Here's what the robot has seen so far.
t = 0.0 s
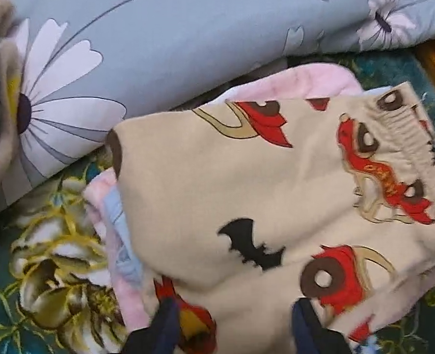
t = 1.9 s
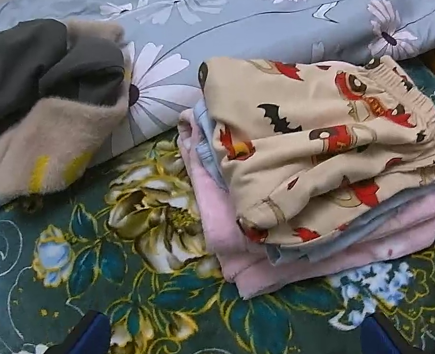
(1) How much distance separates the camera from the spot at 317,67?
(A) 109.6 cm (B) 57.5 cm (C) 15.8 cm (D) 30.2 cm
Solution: (D)
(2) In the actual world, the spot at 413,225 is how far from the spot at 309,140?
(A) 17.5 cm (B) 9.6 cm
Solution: (A)
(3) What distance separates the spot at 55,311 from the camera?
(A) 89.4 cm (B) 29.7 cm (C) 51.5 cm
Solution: (B)
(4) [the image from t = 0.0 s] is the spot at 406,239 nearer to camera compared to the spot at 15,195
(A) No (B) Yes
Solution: (B)
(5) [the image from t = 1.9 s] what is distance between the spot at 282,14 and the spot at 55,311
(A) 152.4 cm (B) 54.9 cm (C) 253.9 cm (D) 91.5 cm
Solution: (B)
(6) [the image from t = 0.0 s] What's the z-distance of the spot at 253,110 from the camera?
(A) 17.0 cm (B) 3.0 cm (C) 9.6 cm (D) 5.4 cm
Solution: (A)
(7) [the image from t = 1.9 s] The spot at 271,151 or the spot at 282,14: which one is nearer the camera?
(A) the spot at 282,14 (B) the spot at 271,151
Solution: (B)
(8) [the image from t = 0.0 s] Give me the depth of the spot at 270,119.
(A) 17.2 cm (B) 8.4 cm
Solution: (A)
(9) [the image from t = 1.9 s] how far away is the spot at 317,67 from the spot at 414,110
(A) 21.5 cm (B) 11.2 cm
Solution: (B)
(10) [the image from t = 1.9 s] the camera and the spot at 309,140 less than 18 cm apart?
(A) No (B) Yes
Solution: (A)
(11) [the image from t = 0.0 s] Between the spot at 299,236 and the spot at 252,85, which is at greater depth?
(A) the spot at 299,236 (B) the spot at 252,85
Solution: (B)
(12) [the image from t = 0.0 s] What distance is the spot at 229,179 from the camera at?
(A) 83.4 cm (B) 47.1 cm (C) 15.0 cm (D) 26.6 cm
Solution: (C)
